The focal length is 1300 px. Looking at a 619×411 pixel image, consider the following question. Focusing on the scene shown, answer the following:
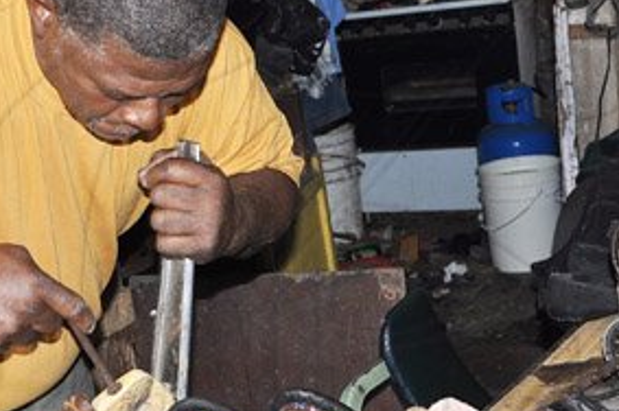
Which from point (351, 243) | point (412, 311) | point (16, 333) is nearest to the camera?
point (16, 333)

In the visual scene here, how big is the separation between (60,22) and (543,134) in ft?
17.8

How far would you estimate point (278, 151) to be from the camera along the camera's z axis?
3059 mm

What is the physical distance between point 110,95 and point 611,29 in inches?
178

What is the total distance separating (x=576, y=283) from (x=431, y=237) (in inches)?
193

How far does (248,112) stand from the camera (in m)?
2.95

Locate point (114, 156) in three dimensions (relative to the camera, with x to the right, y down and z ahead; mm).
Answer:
(-411, -104, 2739)

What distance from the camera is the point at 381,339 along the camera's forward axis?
318 cm

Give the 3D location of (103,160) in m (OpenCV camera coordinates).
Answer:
(-0.43, -0.09, 2.72)

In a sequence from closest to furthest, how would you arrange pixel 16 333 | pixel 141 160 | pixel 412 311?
pixel 16 333
pixel 141 160
pixel 412 311

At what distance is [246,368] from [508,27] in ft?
14.7

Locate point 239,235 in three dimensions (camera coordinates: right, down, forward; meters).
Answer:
(-0.15, 0.06, 2.74)

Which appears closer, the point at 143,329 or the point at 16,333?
the point at 16,333

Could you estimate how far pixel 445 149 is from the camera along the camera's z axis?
847 centimetres

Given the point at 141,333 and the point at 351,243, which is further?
the point at 351,243

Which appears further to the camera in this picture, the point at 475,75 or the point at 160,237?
the point at 475,75

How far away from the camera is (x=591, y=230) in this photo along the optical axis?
12.7 feet

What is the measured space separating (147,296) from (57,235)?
126 cm

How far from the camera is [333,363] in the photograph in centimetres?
377

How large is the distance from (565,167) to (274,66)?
6.93 ft

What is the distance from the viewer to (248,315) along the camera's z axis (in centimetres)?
387

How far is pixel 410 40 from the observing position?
816cm

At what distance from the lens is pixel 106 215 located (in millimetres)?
2826
